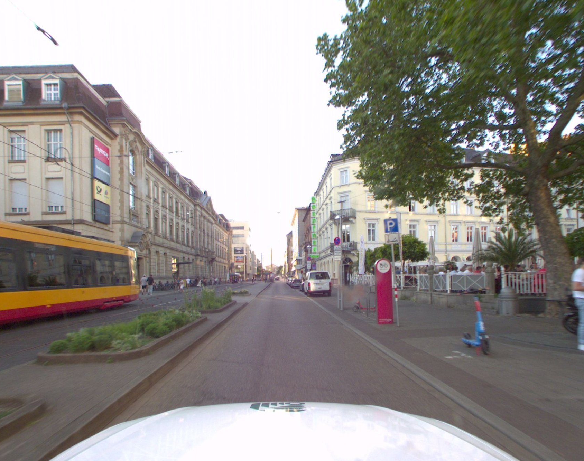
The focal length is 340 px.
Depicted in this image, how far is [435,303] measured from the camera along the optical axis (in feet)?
51.1

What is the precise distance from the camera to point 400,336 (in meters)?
8.10

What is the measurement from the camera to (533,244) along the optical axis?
49.0 m

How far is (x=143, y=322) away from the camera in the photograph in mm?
7570

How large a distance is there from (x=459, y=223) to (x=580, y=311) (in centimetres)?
4248

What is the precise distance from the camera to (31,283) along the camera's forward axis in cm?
1029

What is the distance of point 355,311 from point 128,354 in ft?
34.0

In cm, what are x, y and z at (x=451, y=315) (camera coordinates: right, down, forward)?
(540, 288, 1146)

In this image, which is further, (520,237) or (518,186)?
(520,237)

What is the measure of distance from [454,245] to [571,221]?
21.0 m

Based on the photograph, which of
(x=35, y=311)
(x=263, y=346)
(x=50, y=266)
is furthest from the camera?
(x=50, y=266)

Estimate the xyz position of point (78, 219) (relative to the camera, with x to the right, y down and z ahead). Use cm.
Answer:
(-1935, -96, 2965)

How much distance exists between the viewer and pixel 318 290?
2520 cm

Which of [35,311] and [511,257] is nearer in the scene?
[35,311]

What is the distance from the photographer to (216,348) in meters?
6.80

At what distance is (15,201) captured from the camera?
1183 inches

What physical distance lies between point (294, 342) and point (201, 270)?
66.6 meters

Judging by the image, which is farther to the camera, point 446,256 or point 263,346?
point 446,256

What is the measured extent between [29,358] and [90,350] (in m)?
1.42

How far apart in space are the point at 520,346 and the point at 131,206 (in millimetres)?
39910

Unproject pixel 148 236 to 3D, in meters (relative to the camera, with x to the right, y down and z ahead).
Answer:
(-17.23, 0.78, 39.41)

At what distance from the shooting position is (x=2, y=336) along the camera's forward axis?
8206mm

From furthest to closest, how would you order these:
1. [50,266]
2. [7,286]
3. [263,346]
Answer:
1. [50,266]
2. [7,286]
3. [263,346]
